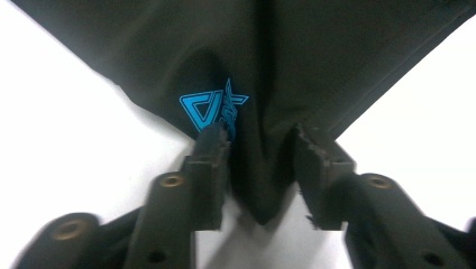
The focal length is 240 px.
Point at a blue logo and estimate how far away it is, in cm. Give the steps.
Position in the image: (220, 99)
Edge pixels: (184, 95), (237, 113)
Size in the image = sqrt((237 - 184)^2 + (113 - 95)^2) = 56 px
Real size ≈ 2.2 cm
Distance = focal length * real size / size in the image = 240 * 2.2 / 56 = 9.4 cm
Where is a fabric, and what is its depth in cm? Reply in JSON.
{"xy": [263, 65], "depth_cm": 10.0}
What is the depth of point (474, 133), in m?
0.121
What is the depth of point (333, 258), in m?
0.101
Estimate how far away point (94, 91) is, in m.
0.118
